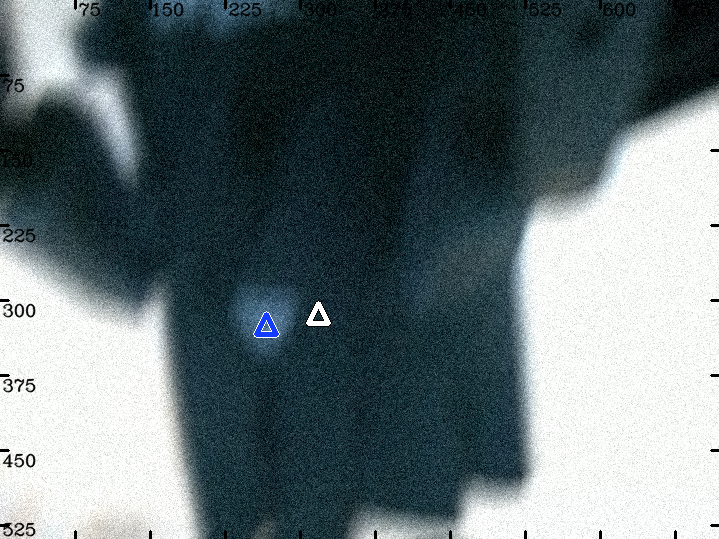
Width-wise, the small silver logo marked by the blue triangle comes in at 1.8 centimeters.
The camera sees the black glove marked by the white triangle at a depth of 14.0 centimeters.
